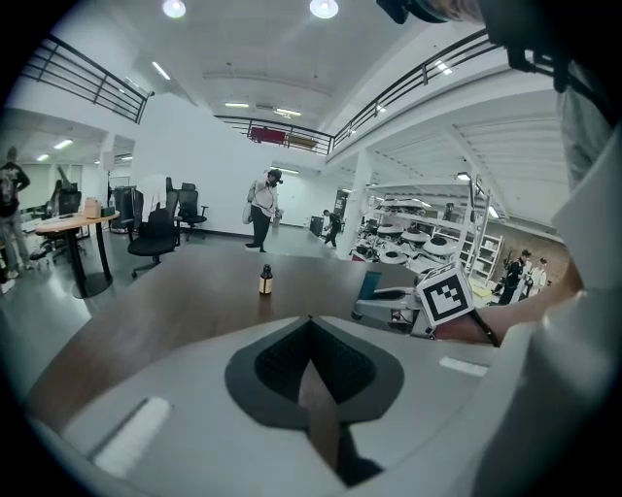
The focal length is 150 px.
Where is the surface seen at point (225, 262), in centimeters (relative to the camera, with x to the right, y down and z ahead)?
(-29.1, 5.7, 47.0)

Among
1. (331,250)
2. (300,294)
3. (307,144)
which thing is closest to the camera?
(300,294)

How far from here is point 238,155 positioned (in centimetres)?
279.8

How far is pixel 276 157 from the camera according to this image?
4223 mm

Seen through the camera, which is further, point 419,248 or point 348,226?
point 348,226

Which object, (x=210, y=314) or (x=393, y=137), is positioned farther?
(x=393, y=137)

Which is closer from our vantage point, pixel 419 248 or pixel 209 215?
pixel 419 248

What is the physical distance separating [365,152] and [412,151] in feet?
3.35

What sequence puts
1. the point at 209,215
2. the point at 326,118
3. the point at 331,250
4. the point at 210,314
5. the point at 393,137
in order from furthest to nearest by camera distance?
the point at 326,118 → the point at 331,250 → the point at 209,215 → the point at 393,137 → the point at 210,314

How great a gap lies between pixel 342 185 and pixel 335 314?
247.70 inches

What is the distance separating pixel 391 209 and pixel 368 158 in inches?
54.56

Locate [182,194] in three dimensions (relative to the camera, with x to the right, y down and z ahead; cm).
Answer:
(-267.3, -108.7, 241.4)

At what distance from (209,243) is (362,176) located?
3295mm

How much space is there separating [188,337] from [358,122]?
15.817 feet

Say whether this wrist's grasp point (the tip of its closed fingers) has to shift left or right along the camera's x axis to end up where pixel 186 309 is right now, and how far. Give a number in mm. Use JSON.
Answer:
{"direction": "left", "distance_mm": 258}

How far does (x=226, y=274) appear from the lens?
40.0 cm

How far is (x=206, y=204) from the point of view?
288.0cm

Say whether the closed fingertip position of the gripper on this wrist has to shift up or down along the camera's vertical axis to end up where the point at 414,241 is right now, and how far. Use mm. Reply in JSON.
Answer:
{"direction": "up", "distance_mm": 115}

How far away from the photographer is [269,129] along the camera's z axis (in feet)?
13.24

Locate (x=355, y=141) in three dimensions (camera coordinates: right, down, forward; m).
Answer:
(0.984, -2.270, 2.691)

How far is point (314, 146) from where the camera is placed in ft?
14.99

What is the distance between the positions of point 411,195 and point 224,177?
3.77 metres

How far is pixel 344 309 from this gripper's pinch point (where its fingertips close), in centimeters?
27.8

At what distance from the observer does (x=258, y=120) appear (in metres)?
3.75

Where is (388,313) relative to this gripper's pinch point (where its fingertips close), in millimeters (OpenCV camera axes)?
(123, 59, 106)

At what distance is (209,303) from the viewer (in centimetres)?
26.9

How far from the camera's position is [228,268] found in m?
0.44
